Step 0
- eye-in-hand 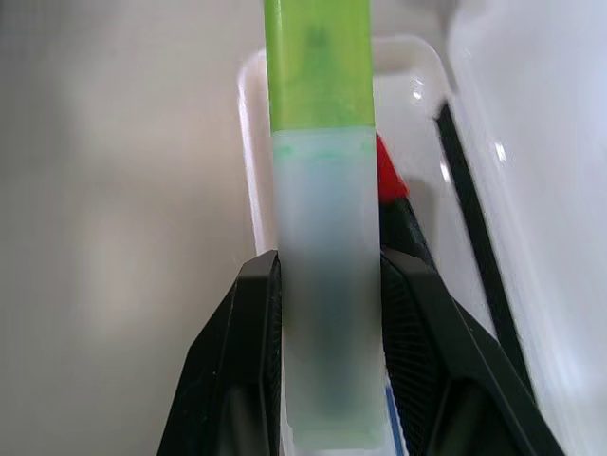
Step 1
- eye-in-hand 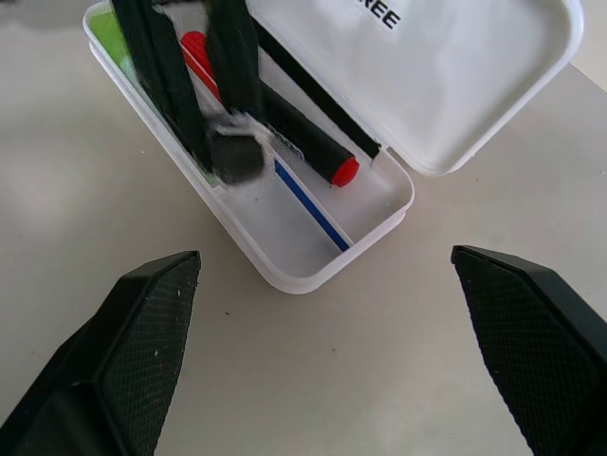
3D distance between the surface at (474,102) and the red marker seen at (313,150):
76 mm
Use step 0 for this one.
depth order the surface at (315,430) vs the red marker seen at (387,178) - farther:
the red marker seen at (387,178)
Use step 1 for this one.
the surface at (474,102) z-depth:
166 mm
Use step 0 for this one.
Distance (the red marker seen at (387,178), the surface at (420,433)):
94 mm
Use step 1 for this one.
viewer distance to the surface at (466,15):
150 mm
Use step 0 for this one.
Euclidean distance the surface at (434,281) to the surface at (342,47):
53 mm
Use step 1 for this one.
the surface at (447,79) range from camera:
169 mm
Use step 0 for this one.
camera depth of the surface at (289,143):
84 mm
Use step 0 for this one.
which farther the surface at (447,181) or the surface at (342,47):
the surface at (447,181)
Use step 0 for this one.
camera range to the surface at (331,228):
83 mm
